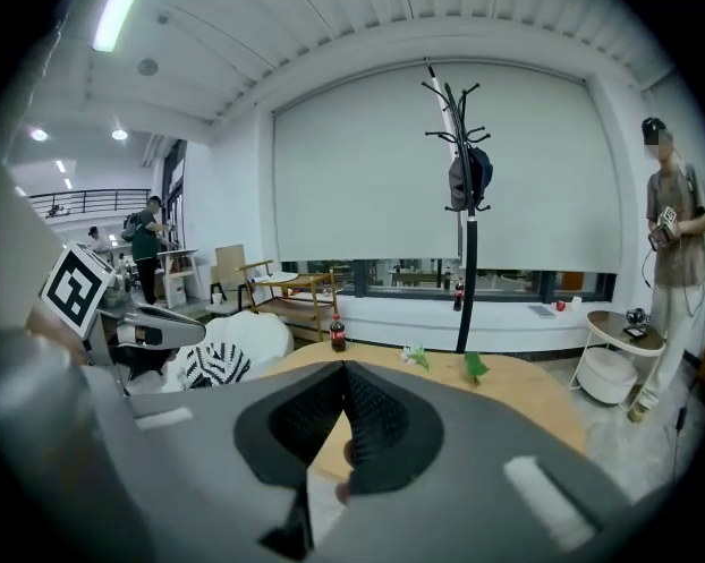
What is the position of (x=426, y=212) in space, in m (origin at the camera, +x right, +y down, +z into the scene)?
(0.544, -0.499, 1.143)

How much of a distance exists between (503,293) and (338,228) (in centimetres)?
151.2

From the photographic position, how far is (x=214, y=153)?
1589mm

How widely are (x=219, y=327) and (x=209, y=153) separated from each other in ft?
8.345

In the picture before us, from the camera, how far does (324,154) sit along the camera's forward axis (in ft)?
4.263

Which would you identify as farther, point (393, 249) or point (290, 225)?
point (290, 225)

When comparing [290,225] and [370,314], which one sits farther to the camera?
[290,225]

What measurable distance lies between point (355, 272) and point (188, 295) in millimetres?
2943

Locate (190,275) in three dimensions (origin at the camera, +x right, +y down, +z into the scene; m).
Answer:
(-2.511, -0.062, 2.053)

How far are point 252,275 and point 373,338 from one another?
132.1 cm

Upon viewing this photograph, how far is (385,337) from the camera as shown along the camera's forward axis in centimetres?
127.7

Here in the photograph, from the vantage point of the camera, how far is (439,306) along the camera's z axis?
1.227 m

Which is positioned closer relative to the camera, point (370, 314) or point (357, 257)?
point (370, 314)

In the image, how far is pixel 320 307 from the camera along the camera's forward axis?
121.0 centimetres

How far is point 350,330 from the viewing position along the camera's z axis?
1.380 meters

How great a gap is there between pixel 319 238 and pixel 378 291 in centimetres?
72.9

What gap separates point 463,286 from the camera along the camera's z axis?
1.065 meters

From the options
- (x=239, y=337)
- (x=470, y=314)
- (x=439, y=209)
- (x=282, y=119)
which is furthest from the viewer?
(x=282, y=119)

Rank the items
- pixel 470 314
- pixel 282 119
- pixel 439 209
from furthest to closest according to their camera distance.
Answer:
pixel 282 119 → pixel 439 209 → pixel 470 314

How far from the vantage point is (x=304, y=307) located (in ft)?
4.012

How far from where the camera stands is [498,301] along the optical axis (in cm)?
115.4

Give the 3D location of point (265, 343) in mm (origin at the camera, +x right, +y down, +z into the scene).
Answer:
(-500, 367, 901)

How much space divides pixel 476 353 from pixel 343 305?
103.3 centimetres
